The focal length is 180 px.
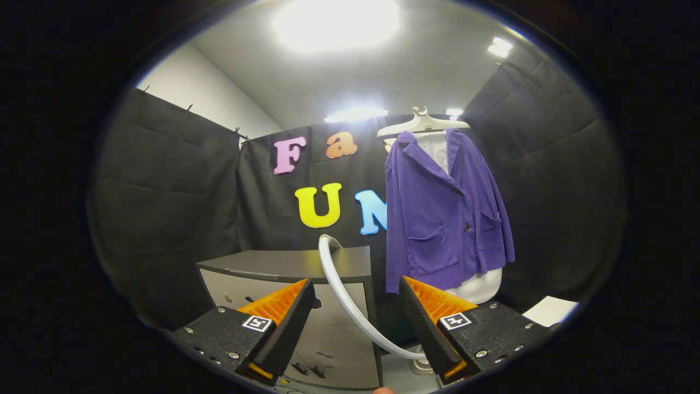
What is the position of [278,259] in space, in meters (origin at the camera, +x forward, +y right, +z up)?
(0.457, -0.221, -0.179)

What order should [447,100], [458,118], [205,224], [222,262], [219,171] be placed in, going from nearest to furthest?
[222,262]
[205,224]
[219,171]
[458,118]
[447,100]

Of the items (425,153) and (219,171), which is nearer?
(425,153)

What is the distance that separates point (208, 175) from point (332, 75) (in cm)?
213.6

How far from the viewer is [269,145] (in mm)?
1211

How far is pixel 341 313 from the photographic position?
0.896ft

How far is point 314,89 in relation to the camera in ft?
6.843

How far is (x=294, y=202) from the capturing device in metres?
1.119

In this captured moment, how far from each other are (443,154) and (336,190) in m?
0.736

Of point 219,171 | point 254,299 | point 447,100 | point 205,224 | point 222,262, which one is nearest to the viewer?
point 254,299

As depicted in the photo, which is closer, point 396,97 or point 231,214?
point 231,214

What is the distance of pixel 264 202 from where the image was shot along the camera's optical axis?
1.108 m

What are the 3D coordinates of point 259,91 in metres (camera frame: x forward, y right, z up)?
(1.772, -1.363, 1.834)

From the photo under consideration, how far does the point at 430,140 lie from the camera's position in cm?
53.3

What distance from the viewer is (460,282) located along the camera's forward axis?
1.237 ft

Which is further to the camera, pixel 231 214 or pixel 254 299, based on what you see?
pixel 231 214

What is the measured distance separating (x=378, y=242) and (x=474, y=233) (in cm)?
64.2

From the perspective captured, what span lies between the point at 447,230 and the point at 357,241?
2.102 feet

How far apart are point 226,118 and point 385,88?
2.277 meters

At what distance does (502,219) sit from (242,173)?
1.494 meters

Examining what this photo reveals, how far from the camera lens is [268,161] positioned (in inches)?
46.29

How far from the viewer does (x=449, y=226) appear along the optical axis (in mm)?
453

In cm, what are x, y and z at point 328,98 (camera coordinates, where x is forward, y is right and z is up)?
(238.7, -42.8, 195.5)
